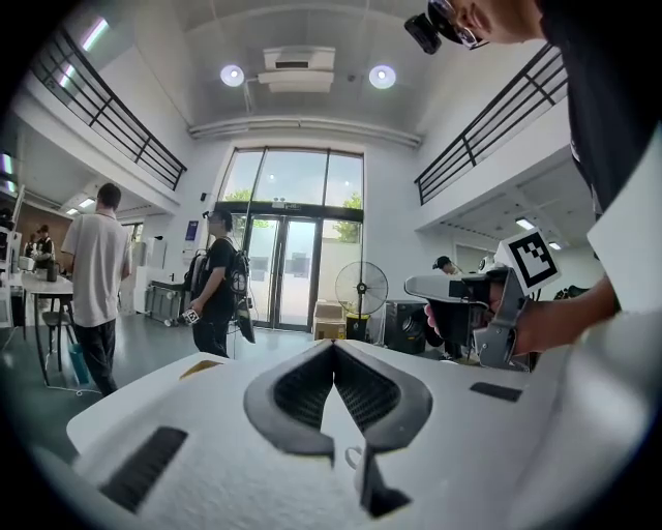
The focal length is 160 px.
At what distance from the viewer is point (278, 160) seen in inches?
142.13

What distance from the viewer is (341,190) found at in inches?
142.99

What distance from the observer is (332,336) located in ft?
7.719

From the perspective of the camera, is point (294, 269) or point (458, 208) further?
point (294, 269)

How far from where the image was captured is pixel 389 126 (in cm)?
333.0

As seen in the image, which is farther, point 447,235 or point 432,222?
point 447,235

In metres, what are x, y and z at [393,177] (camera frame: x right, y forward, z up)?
(1.583, 3.532, 2.211)

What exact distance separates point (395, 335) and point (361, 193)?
10.694 ft

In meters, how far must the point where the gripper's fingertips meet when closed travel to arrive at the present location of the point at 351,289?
2.411

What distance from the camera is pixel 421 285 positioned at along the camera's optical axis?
7.45 inches

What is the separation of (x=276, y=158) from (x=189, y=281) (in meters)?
3.635

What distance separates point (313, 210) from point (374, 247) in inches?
63.14

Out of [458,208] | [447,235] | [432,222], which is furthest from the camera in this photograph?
[447,235]

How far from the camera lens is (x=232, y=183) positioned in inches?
135.97

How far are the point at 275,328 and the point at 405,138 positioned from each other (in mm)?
5834

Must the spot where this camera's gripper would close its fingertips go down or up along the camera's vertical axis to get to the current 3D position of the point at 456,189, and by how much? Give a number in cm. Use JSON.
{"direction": "up", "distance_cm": 133.0}

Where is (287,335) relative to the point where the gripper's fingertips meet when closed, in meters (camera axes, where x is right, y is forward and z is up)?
(-0.888, 2.763, -1.373)

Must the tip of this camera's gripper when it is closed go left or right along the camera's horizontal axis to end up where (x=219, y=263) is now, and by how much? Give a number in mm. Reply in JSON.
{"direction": "left", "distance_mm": 888}

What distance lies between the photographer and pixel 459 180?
6.584ft

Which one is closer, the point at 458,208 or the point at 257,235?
the point at 458,208

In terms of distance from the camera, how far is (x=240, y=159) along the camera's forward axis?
355.5 cm

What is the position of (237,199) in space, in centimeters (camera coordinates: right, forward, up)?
(-235.2, 340.1, 162.5)

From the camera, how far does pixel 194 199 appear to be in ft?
9.586

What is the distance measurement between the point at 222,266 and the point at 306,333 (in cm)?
249.3

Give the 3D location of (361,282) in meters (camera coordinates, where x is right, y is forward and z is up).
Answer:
(0.476, 2.431, -0.285)

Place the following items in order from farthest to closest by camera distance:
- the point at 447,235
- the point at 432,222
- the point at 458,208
the point at 447,235
the point at 432,222
the point at 458,208

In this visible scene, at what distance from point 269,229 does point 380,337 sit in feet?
10.622
